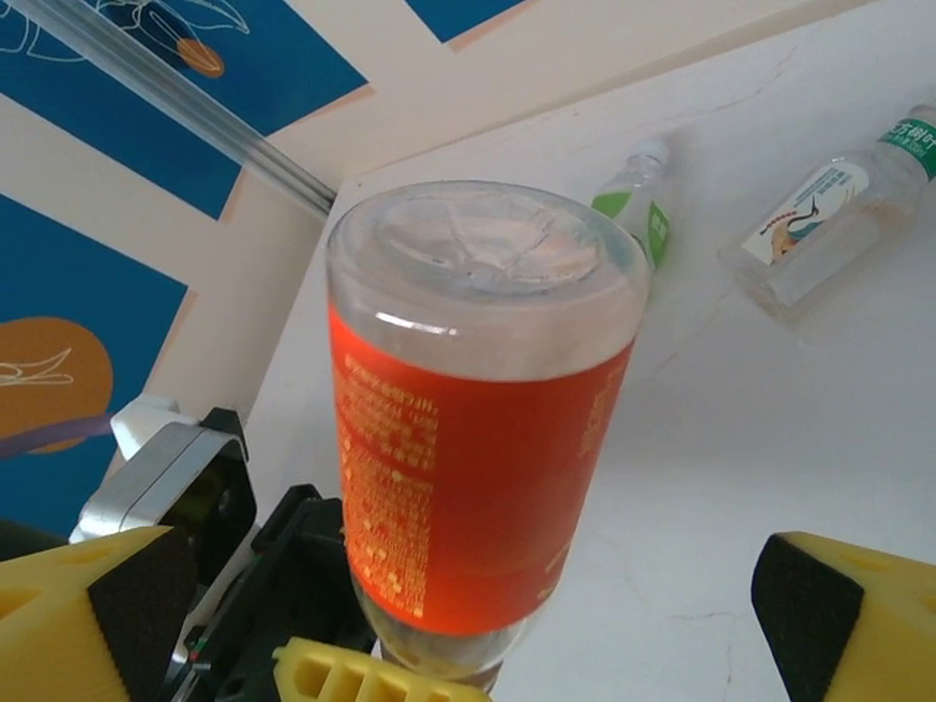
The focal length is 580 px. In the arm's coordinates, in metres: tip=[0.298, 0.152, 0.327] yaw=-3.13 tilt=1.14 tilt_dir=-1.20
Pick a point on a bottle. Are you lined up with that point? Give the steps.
Bottle: pixel (853, 208)
Where the gripper would land if lowered straight down: (830, 658)
Offset right in the image ≈ 0.091 m
Offset up in the image ≈ 0.234 m
Image right, in the arm's axes = (cos(yaw), sin(yaw)) = (cos(-3.13), sin(-3.13)) = (-1.000, -0.012)
Image up, in the arm's axes = (-sin(yaw), cos(yaw)) = (0.012, -1.000)
Move = offset right × image right + offset up × image up = 0.091 × (-1.000, -0.012) + 0.234 × (0.012, -1.000) = (-0.088, -0.235) m
New position = tip + move = (0.298, 0.152) + (-0.088, -0.235) = (0.210, -0.083) m
Length of the move = √((-0.088)² + (-0.235)²) = 0.251 m
Lined up (within 0.02 m)? 0.251 ≥ 0.02, so no
